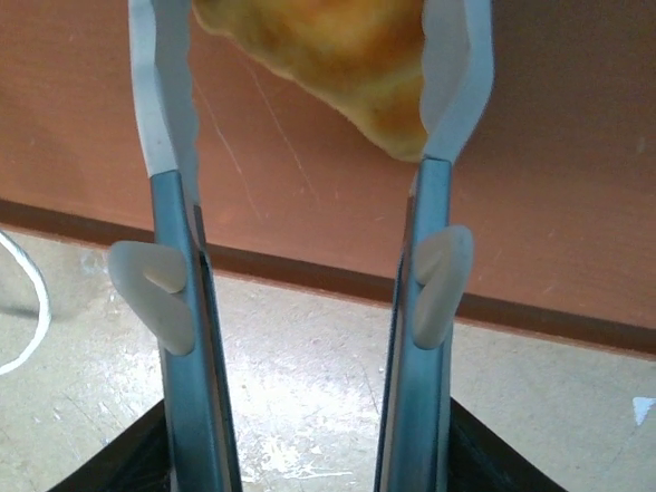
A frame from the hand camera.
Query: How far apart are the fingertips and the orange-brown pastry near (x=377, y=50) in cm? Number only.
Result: 10.9
